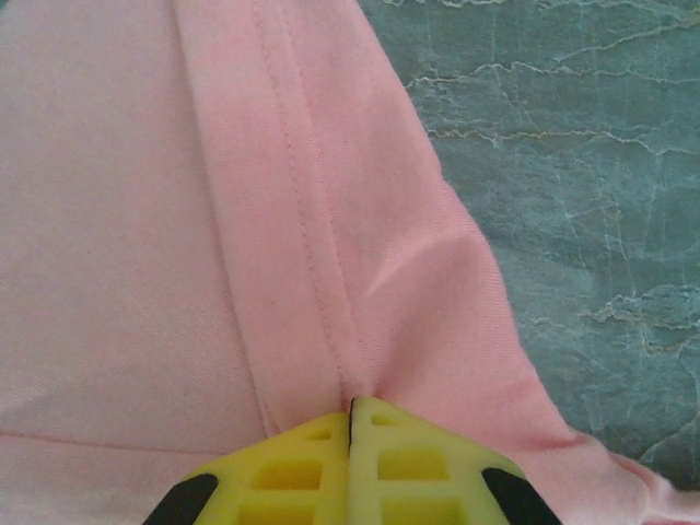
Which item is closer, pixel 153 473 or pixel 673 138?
pixel 153 473

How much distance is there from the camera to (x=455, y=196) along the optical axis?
0.339 ft

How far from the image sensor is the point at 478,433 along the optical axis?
0.334ft

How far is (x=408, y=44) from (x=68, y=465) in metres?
0.121

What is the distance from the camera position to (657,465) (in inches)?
4.42

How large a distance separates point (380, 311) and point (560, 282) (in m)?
0.048

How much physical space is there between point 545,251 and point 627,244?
0.024 metres

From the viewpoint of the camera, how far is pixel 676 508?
11.0 cm

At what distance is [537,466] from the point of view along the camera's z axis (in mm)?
103

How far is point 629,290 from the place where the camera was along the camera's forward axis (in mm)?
112

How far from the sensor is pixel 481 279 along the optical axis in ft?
0.340

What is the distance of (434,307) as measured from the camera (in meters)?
0.102

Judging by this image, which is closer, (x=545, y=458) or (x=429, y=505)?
(x=429, y=505)

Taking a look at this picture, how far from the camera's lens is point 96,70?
0.093 metres

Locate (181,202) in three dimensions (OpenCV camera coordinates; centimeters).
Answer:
(-3.6, -1.3, 9.4)

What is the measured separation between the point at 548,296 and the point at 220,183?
8.4 centimetres

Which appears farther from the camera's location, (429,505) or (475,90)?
(475,90)

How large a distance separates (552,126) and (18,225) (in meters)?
0.127

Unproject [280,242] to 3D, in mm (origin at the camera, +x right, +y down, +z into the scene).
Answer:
(-14, -5, 95)

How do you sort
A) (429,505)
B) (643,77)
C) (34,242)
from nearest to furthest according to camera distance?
(429,505), (34,242), (643,77)

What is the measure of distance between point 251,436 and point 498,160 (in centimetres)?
8.8

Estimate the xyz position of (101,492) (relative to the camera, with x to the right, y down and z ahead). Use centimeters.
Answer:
(-5.2, 4.9, 9.0)

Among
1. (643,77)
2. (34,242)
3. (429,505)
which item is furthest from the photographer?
(643,77)
